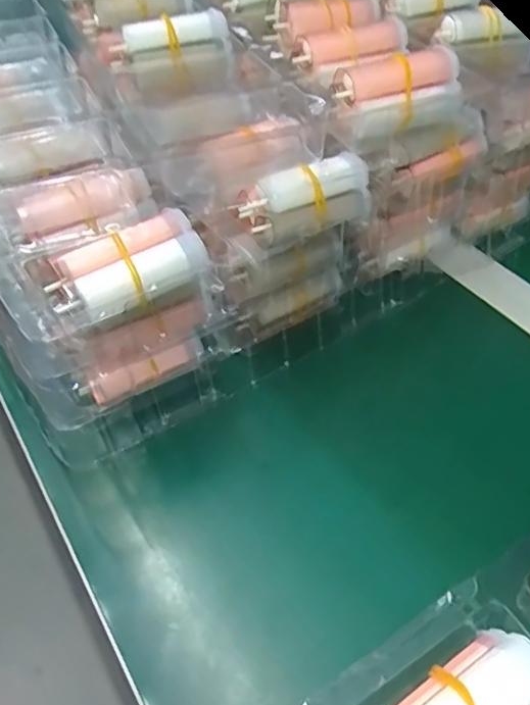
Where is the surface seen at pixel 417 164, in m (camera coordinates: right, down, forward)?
(0.086, -0.106, 0.322)

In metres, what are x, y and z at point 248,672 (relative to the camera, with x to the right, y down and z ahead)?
(-0.007, 0.131, 0.229)

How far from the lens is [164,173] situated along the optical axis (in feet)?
0.98

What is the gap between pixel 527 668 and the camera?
0.20m

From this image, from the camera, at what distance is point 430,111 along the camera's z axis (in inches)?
12.10

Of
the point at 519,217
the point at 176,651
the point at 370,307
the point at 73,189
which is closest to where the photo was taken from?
the point at 176,651

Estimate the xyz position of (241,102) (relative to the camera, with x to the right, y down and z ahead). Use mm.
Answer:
(-14, -150, 349)

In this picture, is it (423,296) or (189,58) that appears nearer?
(189,58)

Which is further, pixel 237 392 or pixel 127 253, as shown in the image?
pixel 237 392

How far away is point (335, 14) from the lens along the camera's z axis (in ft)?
1.17

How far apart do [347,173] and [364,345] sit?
0.11m

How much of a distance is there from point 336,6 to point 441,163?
0.12 m

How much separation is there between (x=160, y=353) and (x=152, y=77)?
0.17 m

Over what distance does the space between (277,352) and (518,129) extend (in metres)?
0.21

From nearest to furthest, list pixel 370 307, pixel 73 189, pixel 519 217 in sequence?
pixel 73 189 < pixel 370 307 < pixel 519 217

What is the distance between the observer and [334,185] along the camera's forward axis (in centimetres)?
29.3

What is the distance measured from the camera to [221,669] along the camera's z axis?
9.02 inches

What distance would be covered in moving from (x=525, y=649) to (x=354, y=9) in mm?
361

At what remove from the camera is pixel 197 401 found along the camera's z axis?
0.32m

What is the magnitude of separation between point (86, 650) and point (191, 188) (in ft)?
3.47

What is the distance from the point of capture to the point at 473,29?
1.154ft

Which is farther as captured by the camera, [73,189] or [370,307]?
[370,307]

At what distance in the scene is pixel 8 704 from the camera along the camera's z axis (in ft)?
3.41
